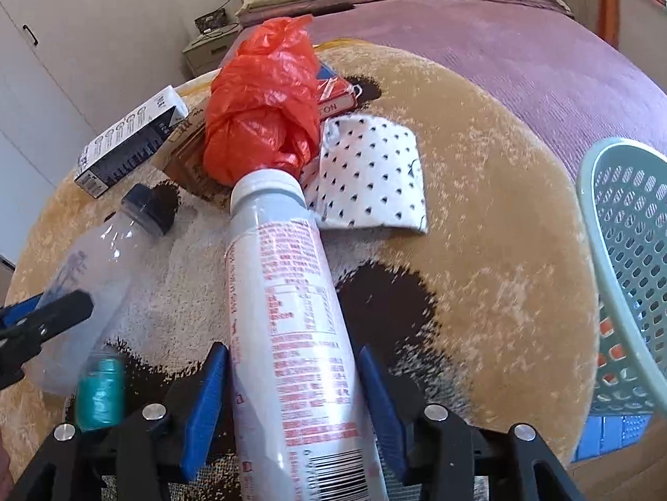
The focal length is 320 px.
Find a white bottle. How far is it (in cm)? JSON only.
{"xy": [312, 482], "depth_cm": 8.0}
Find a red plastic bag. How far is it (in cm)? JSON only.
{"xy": [261, 110], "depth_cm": 15.6}
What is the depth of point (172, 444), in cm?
6.8
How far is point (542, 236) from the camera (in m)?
0.129
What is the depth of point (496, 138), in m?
0.164
